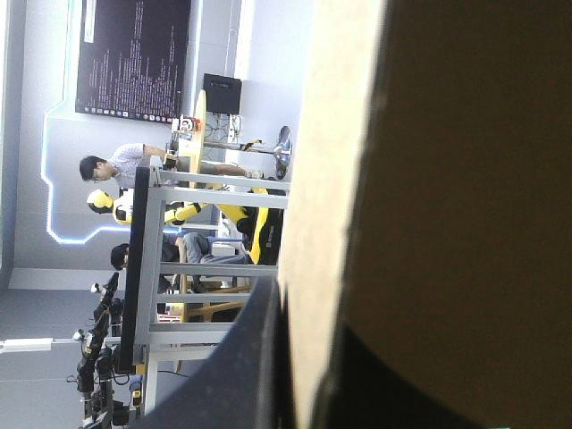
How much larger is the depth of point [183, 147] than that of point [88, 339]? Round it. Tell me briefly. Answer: Seen from the camera, point [183, 147] lies further off than point [88, 339] by about 1.7 meters.
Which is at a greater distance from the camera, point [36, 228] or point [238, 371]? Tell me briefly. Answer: Between point [36, 228] and point [238, 371], the more distant from the lens is point [36, 228].
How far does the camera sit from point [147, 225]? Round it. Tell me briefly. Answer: The camera is separated from point [147, 225] by 1.7 meters.
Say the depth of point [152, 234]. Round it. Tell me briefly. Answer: In this image, the depth of point [152, 234] is roughly 1.8 meters.
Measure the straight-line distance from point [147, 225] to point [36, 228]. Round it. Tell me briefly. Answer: Point [147, 225] and point [36, 228] are 4.5 meters apart.
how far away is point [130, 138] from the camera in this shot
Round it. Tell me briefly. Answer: The distance from the camera to point [130, 138] is 5.5 meters.
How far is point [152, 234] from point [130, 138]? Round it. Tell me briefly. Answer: The direct distance between point [152, 234] and point [130, 138] works out to 4.1 meters.
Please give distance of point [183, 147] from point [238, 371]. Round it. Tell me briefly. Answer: In the real scene, point [183, 147] and point [238, 371] are separated by 3.7 meters, point to point.
